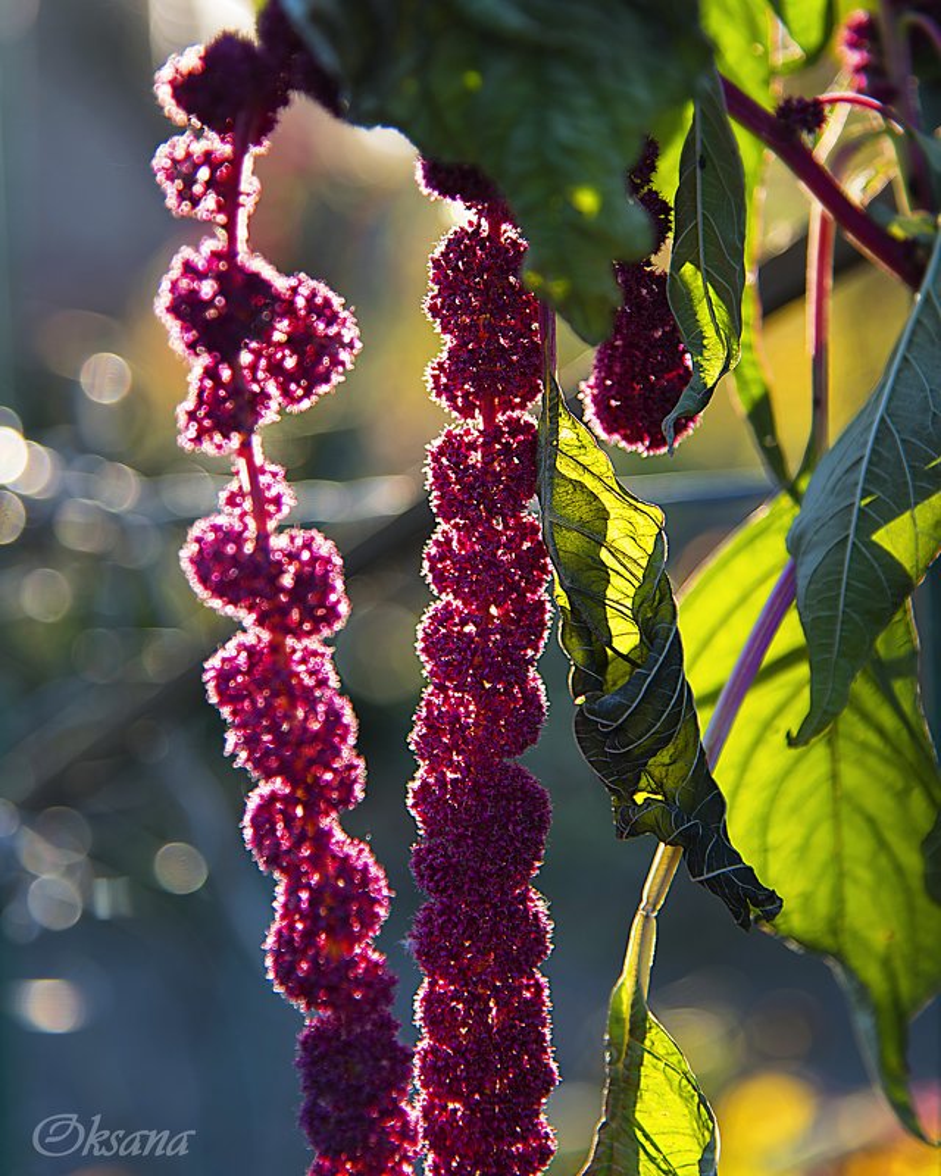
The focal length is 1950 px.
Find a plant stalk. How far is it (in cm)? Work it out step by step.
Position in the image: (713, 751)
Opposite edges: (628, 972), (790, 560)
Size in pixels = √((790 - 628)² + (972 - 560)²) = 443 px
Physical size ≈ 9.1 cm
Distance = focal length × physical size / size in pixels = 1950 × 9.1 / 443 = 40.1 cm
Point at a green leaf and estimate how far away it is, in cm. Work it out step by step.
Position in the image: (632, 663)
Opposite edges: (549, 385), (743, 923)
Size in pixels = √((743 - 549)² + (923 - 385)²) = 572 px
Physical size ≈ 10.2 cm
Distance = focal length × physical size / size in pixels = 1950 × 10.2 / 572 = 34.8 cm
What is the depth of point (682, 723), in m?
0.35
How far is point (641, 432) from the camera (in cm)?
36.5
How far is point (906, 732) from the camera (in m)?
0.44
